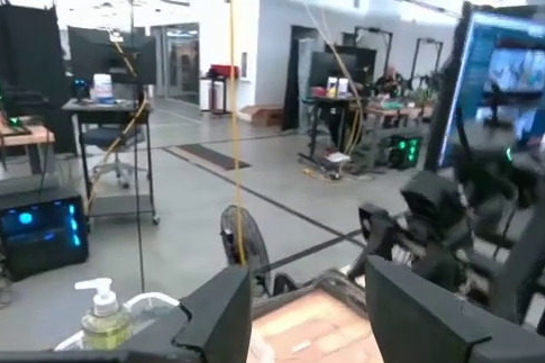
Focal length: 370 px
Could you tell me how far to the left or right the white pump at [106, 307] is from the fingers?
A) left by 21.7 centimetres
B) right by 21.7 centimetres
A)
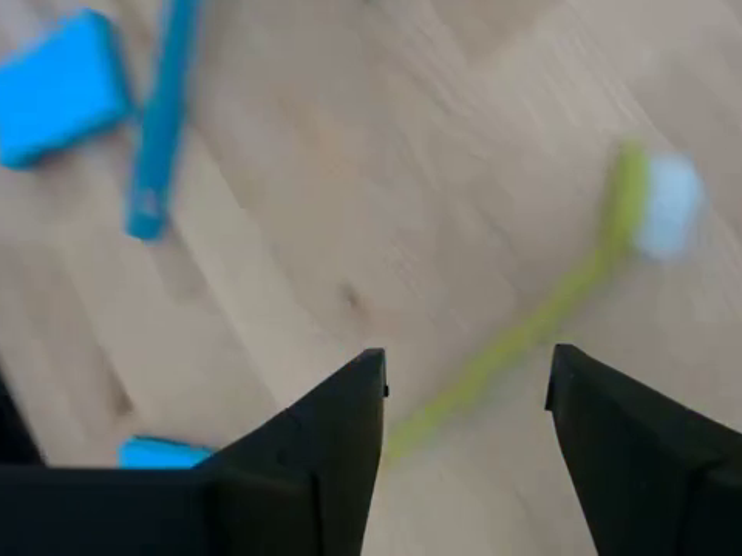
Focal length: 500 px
Could you tell me how far to the left or right the light-blue sponge at [53, 98] is from the fingers?
A) right by 23.5 centimetres
B) left by 23.5 centimetres
B)
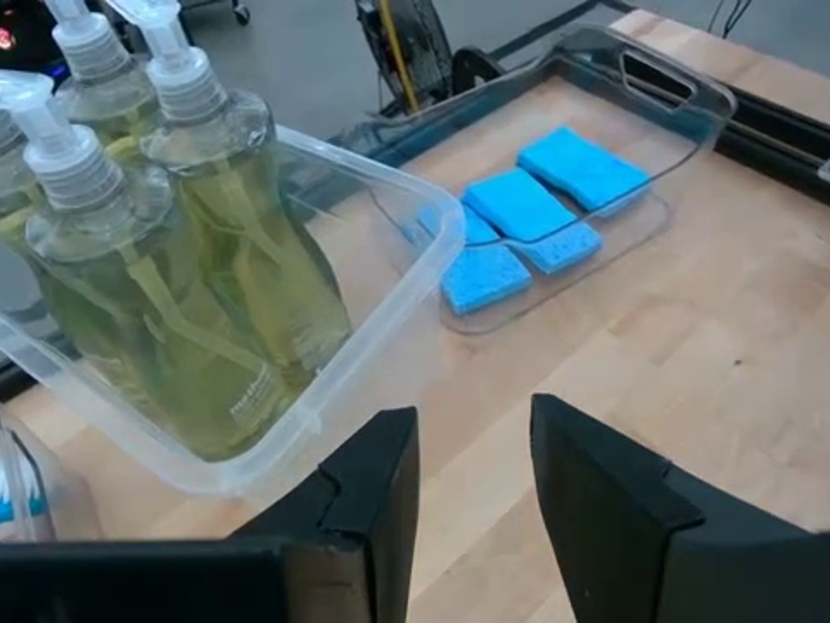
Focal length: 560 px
Could you tell me how far to the left or right the sponge at [578, 166] is from the fingers?
A) left by 13.0 centimetres
B) right by 13.0 centimetres
B)
